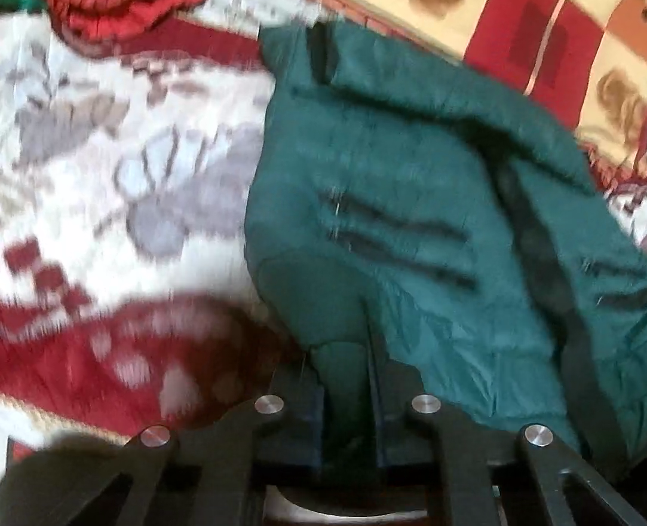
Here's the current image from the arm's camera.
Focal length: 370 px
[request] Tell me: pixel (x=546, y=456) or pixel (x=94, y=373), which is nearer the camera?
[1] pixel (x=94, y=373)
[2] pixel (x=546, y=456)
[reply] 2
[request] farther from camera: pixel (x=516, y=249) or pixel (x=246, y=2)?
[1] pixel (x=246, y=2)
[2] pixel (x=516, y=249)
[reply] 1
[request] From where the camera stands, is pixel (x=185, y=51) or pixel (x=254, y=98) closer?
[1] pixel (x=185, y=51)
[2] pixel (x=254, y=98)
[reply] 2
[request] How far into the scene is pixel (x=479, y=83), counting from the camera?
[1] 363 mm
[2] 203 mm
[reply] 1
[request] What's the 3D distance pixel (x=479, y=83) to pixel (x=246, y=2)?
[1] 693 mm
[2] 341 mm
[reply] 2
